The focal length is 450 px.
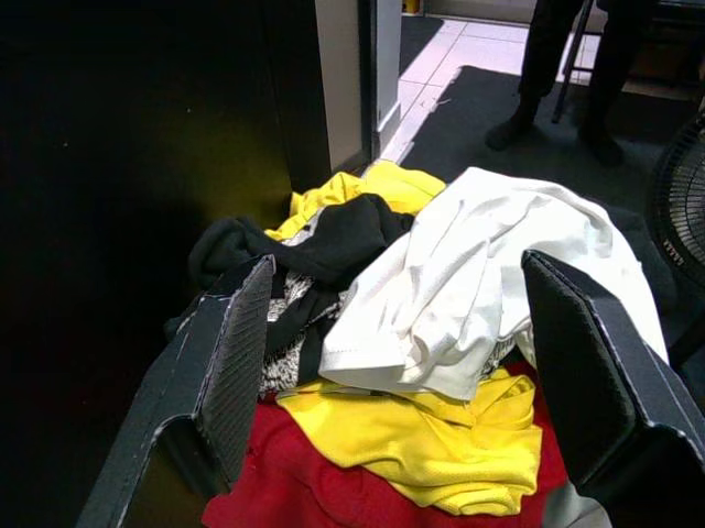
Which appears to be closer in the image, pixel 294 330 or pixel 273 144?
pixel 294 330

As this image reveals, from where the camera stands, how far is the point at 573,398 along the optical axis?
8.3 centimetres

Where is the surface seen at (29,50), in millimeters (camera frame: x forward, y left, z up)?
(211, 152, 99)

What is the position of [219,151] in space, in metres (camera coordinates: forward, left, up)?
(0.354, 0.107, 0.087)

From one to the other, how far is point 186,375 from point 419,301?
209mm

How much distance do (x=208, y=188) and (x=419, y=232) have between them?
0.564 ft

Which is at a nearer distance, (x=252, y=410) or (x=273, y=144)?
(x=252, y=410)

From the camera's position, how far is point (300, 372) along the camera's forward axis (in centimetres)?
29.6

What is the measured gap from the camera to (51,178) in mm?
239

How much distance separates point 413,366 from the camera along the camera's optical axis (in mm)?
270

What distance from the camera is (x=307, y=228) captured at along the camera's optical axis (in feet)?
1.189

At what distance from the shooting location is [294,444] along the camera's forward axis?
0.296 m

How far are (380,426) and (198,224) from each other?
0.668 feet

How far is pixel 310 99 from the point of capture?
0.491m

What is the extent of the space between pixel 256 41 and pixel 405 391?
0.288 metres

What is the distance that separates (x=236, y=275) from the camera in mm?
98

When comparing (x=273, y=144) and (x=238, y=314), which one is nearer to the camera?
(x=238, y=314)

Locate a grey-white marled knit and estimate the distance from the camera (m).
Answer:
[283, 371], 0.295 m
